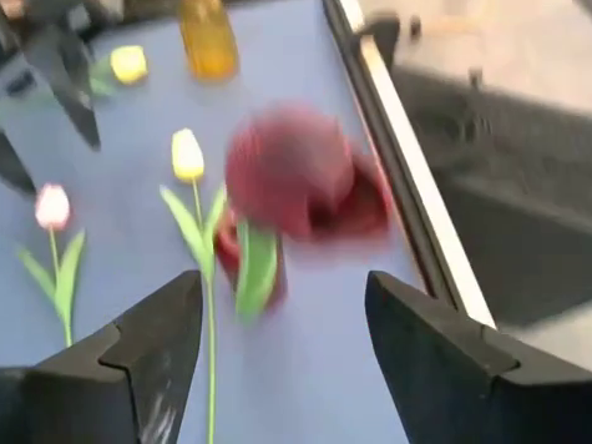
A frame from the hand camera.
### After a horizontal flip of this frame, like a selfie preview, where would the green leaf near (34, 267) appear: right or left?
right

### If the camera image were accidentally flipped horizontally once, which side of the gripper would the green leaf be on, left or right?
right

